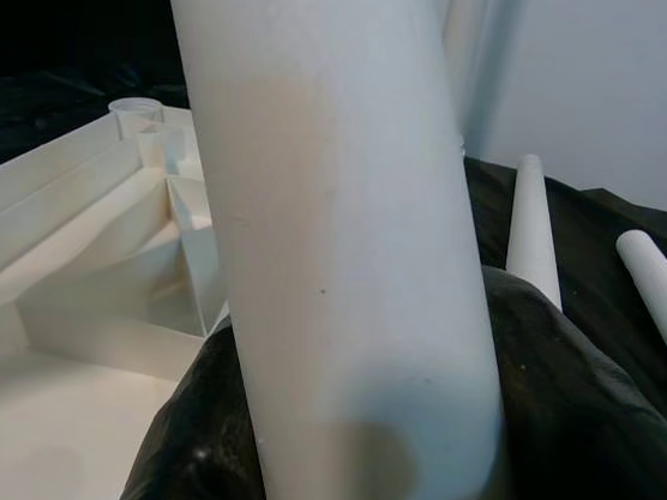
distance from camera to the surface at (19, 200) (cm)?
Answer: Depth: 36.8 centimetres.
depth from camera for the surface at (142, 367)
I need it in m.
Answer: 0.274 metres.
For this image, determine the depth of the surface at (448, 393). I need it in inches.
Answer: Depth: 2.3 inches.
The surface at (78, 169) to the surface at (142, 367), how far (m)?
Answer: I'd say 0.208 metres.
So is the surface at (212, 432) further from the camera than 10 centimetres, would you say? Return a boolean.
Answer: False
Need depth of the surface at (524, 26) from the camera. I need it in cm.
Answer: It's roughly 53.4 centimetres from the lens.
